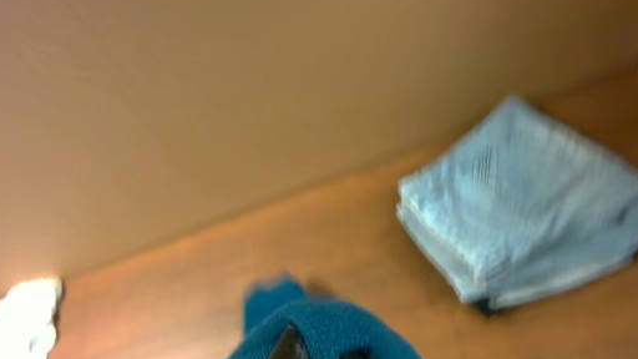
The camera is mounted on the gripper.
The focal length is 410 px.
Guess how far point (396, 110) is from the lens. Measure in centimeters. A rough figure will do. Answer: approximately 66 centimeters
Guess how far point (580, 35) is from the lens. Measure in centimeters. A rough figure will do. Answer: approximately 60 centimeters
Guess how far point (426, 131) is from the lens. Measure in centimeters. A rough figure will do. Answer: approximately 71 centimeters
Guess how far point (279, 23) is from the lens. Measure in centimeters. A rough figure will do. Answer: approximately 51 centimeters
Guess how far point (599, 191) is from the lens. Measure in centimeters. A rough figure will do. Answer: approximately 50 centimeters
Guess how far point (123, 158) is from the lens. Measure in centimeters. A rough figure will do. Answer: approximately 65 centimeters
